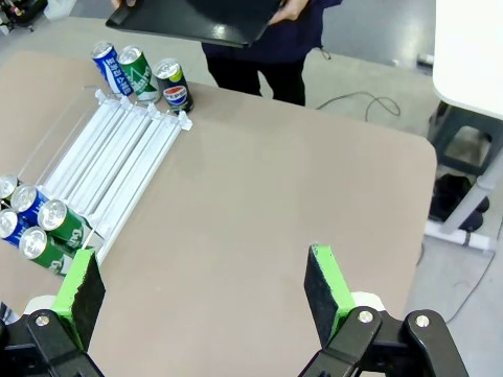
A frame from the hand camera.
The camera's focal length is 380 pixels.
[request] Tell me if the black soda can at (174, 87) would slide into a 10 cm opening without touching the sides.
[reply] Yes.
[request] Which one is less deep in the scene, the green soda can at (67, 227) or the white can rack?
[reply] The green soda can.
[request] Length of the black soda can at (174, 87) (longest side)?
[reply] 10.7 cm.
